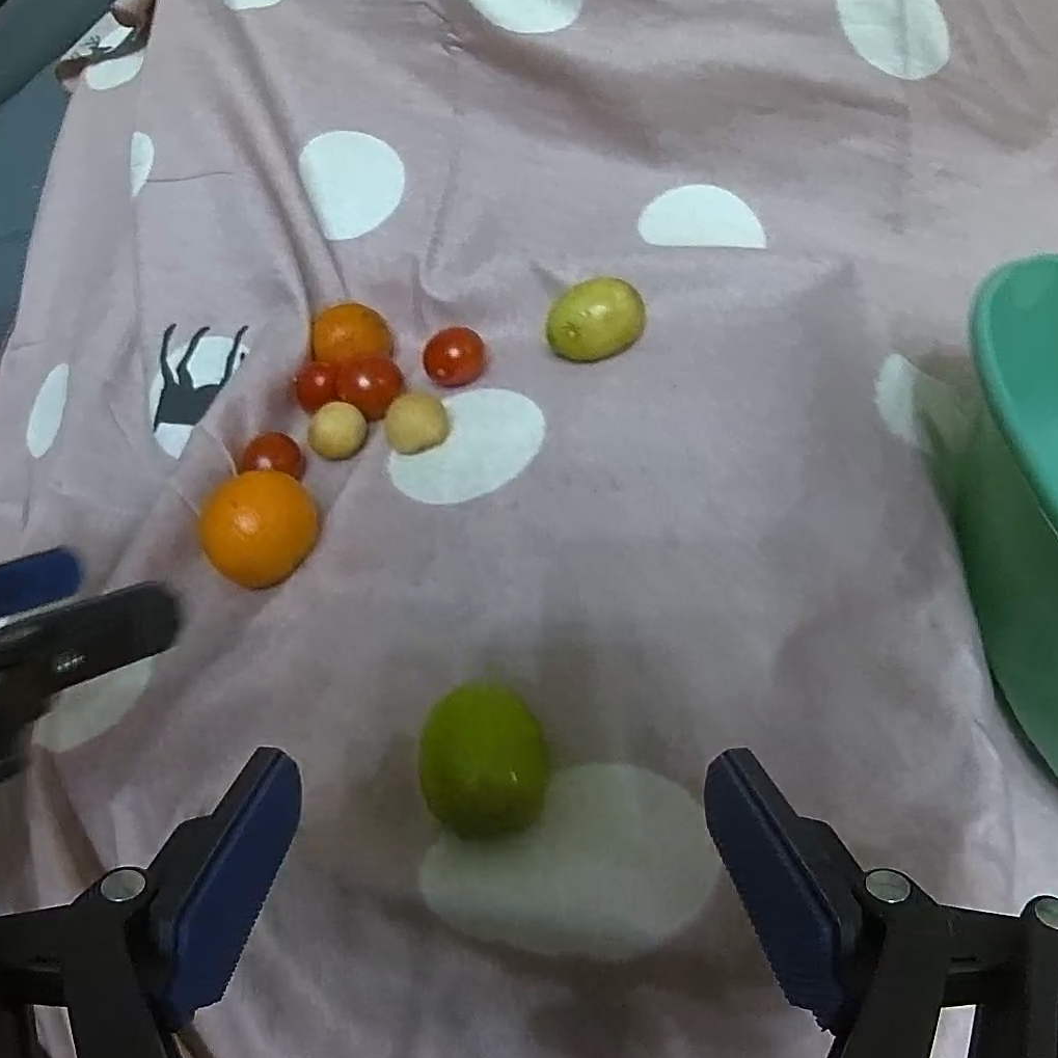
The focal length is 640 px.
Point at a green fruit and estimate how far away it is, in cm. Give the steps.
Pixel: (485, 765)
Endpoints: (419, 761), (548, 761)
Apparent size = 548 - 419 = 129 px
Actual size ~ 3.2 cm
Depth = focal length * actual size / apparent size = 640 * 3.2 / 129 = 15.9 cm
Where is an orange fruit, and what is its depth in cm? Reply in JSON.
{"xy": [260, 522], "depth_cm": 22.2}
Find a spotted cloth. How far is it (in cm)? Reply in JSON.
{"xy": [462, 96], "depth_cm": 29.2}
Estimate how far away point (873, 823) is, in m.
0.119
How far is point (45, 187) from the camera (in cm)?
35.2
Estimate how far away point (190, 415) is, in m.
0.308
